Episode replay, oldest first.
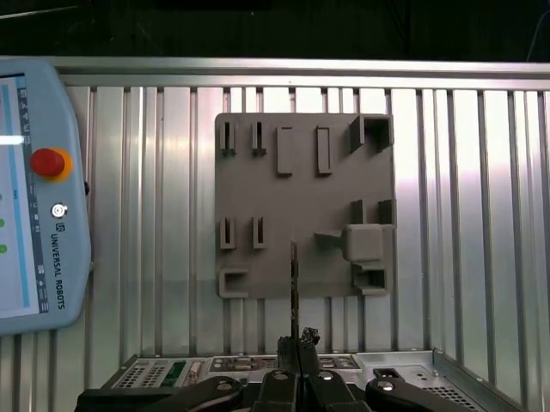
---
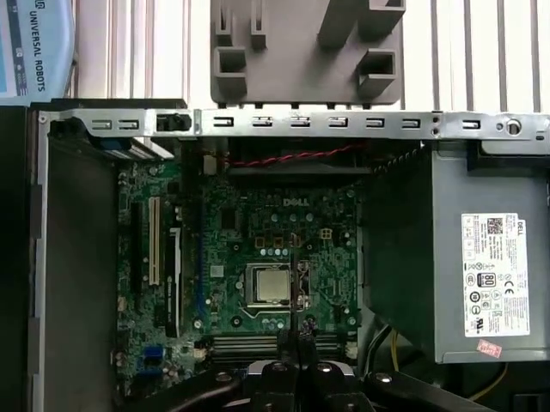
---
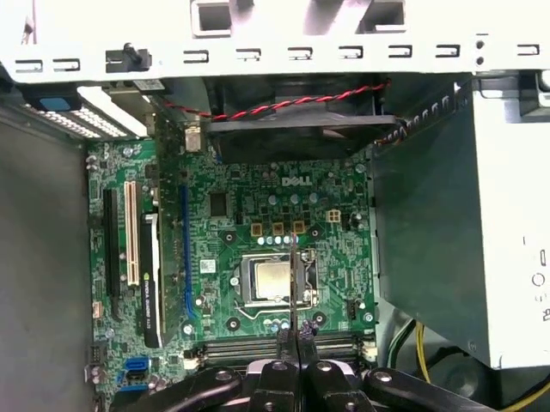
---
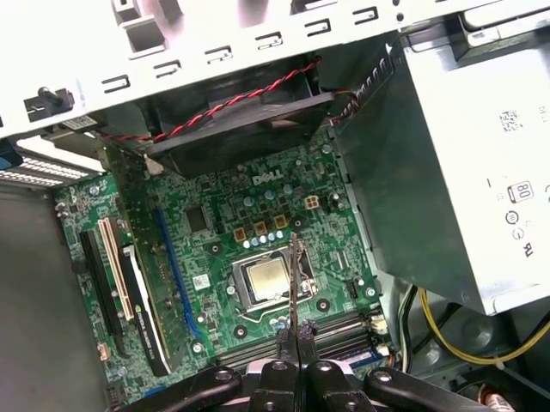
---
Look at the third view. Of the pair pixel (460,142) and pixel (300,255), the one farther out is pixel (300,255).
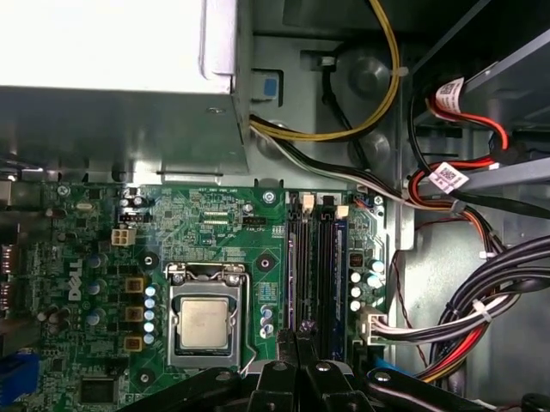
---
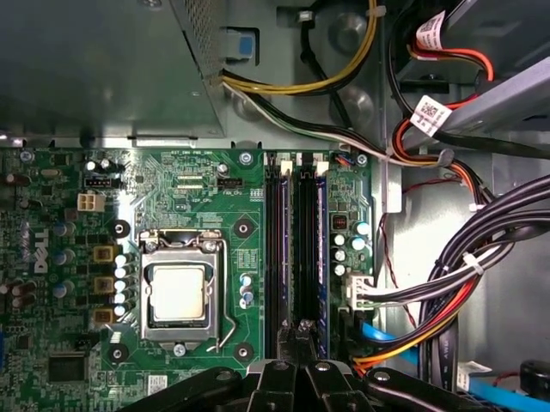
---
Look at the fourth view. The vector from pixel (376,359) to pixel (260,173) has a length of 18.1 centimeters.
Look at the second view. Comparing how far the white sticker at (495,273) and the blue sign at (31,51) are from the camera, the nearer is the white sticker.
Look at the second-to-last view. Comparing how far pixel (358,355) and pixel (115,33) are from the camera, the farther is pixel (358,355).
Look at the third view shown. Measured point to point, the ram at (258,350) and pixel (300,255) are 9.0 centimeters apart.
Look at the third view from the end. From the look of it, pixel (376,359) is 27.2 centimeters from the camera.
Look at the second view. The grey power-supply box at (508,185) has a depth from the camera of 21.6 centimeters.
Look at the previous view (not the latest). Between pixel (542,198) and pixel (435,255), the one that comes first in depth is pixel (542,198).
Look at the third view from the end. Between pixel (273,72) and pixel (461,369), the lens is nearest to pixel (273,72).
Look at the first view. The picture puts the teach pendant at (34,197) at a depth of 35.8 centimeters.
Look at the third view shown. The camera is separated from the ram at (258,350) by 29.1 centimeters.
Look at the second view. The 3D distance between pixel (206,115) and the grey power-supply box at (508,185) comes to 19.4 centimeters.
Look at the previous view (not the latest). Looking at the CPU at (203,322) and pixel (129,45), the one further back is the CPU at (203,322).
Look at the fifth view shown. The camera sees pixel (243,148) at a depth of 14.7 centimeters.
